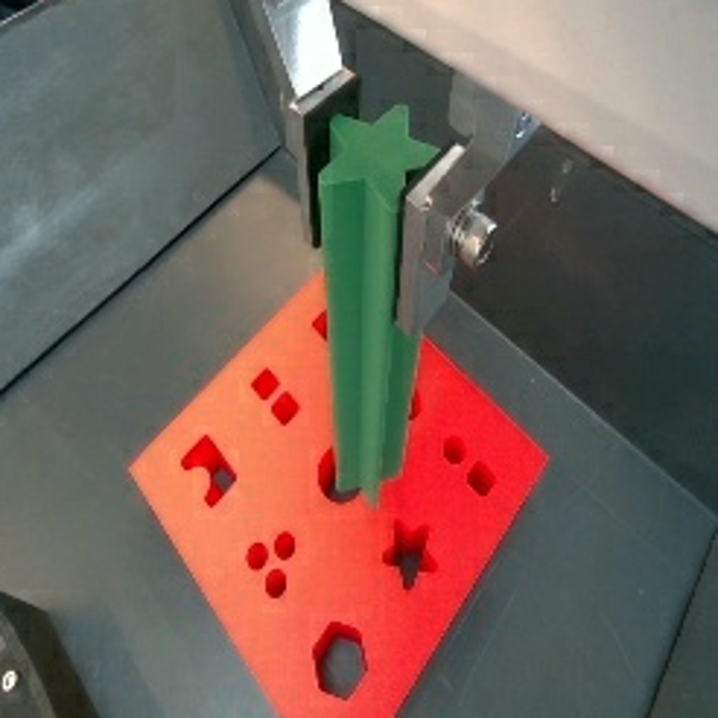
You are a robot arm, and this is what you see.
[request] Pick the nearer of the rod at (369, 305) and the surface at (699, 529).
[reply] rod at (369, 305)
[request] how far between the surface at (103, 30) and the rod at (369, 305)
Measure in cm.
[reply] 45.4
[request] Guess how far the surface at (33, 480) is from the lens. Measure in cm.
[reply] 39.5
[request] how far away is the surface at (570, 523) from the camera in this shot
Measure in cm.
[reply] 38.4
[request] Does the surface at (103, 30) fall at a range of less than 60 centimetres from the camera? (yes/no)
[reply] Yes
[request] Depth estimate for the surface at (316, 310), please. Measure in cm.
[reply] 40.9
